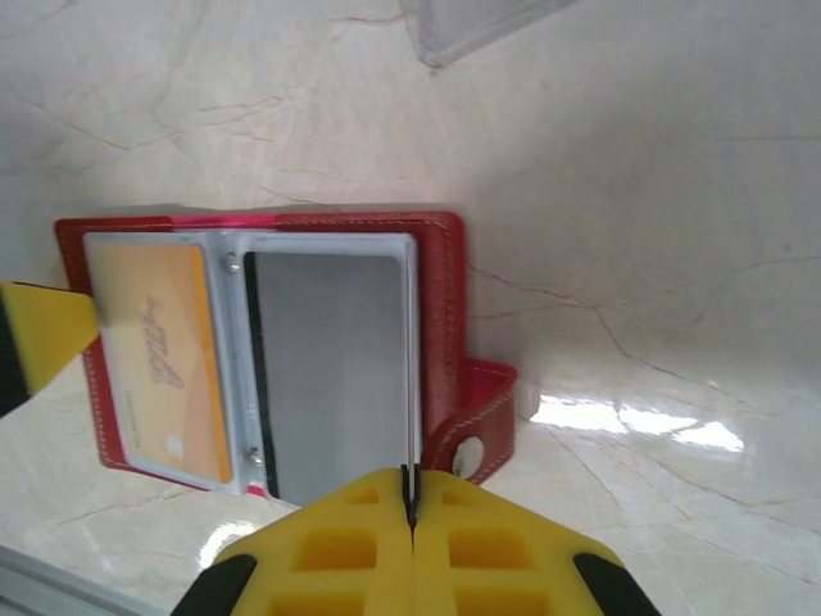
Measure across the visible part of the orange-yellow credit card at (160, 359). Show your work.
True size ≈ 8.5 cm
Endpoints: (144, 244), (176, 470)
Size in pixels = √((176 − 144)² + (470 − 244)²) = 228 px
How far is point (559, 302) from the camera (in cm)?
13.1
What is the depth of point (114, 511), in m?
0.232
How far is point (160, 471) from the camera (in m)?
0.193
